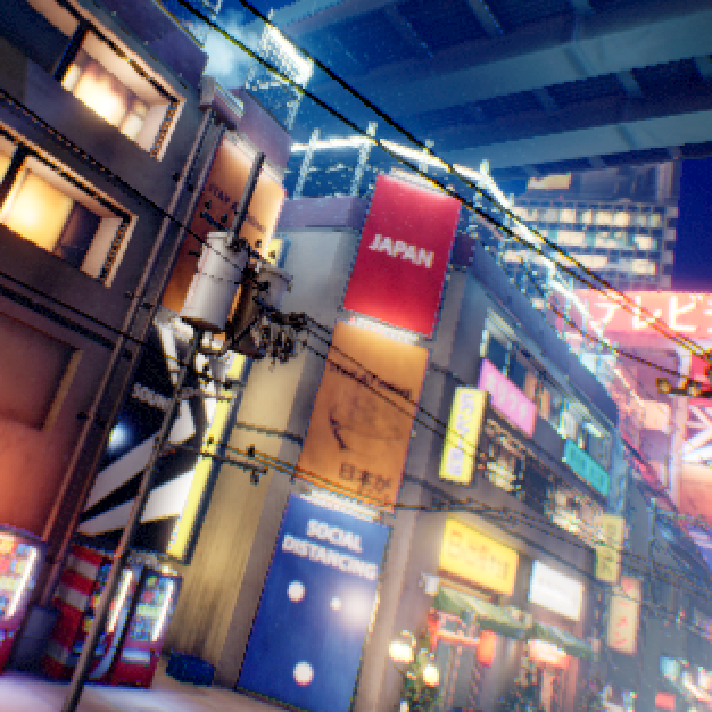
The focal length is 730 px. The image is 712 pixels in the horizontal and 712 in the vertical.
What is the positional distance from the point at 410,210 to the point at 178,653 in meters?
12.8

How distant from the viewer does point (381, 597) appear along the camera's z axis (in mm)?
19378

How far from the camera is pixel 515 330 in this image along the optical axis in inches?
978

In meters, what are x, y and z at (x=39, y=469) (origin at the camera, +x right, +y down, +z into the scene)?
(-5.89, 2.07, 13.35)

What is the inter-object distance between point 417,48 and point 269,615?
23.9 m

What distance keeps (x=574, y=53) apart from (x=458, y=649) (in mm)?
20958

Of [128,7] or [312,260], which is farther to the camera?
[312,260]

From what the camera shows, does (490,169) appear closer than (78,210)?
No

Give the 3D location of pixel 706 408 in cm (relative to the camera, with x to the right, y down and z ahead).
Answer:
(2696, 328, 6431)

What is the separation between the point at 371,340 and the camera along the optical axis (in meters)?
20.3

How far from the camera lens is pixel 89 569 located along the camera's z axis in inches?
543

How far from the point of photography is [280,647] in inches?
723

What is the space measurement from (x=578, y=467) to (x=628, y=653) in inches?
659

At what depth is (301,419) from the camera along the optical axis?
19.6m

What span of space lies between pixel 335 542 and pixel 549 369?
12.0 metres

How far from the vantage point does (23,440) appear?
42.6 ft

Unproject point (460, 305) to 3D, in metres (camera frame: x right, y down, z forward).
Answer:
(2.83, -1.57, 21.42)

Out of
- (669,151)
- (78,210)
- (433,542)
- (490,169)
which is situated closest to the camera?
(78,210)

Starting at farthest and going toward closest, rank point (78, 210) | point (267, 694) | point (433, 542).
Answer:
point (433, 542) → point (267, 694) → point (78, 210)

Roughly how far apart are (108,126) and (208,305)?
4779 millimetres

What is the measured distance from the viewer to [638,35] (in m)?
26.2

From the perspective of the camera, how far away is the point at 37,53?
13.1m
